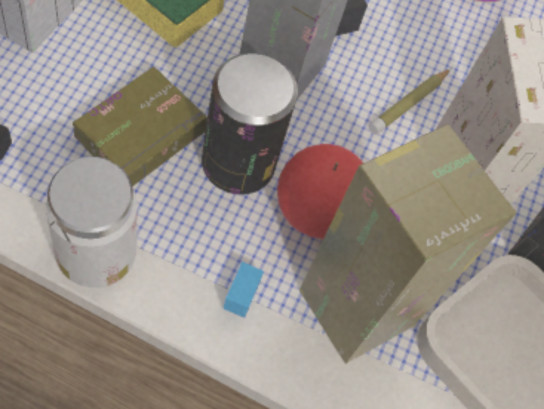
Q: Quick one: depth of the box at column 516, row 102?
A: It's roughly 60.5 cm from the lens.
Q: Which is at a greater distance from the camera, point column 107, row 405 or point column 525, row 354?
A: My answer is point column 107, row 405.
Q: Depth comparison between point column 529, row 203 and the block at column 243, row 289: which is farther?
A: It would be point column 529, row 203.
Q: please estimate depth for point column 473, row 97
A: 68.6 cm from the camera.
Q: What's the camera's distance to point column 12, row 211?
A: 69.8 cm from the camera.
Q: Camera distance of point column 516, row 221?
A: Depth: 76.4 cm.
Q: Check: point column 221, row 36 nearer than 200 cm to camera? (yes/no)
A: Yes.
Q: Could you tell me how far apart the box at column 516, row 102 and the block at column 243, row 289 really are?
A: That's roughly 24.7 cm.
